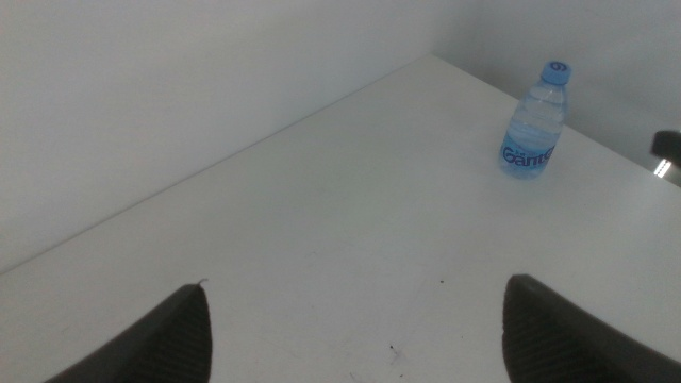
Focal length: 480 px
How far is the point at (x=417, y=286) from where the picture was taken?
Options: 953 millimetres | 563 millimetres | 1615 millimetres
563 millimetres
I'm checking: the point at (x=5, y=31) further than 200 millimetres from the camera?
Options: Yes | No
Yes
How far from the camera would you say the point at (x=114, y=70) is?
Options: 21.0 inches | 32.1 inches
21.0 inches
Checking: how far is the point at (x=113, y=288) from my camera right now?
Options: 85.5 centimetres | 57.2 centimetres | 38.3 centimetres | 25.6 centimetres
57.2 centimetres
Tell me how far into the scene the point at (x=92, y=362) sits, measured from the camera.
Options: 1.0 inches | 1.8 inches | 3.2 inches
3.2 inches
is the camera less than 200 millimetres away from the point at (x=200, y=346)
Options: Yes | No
Yes
